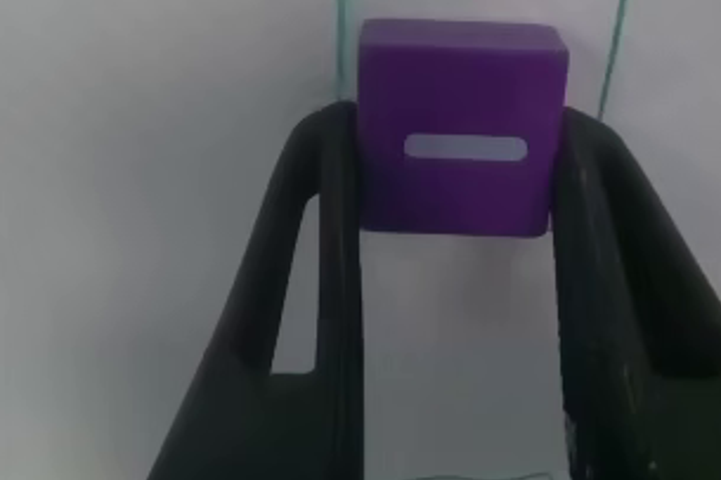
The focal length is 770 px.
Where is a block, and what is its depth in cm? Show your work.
Pixel: (462, 79)
Edges: (357, 123), (558, 132)
Size in pixels = √((558 - 357)² + (132 - 123)²) = 201 px
Actual size ≈ 2.9 cm
Depth = focal length · actual size / size in pixels = 770 · 2.9 / 201 = 11.1 cm
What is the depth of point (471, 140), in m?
0.11
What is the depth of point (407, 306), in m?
0.14
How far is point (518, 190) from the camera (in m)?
0.12
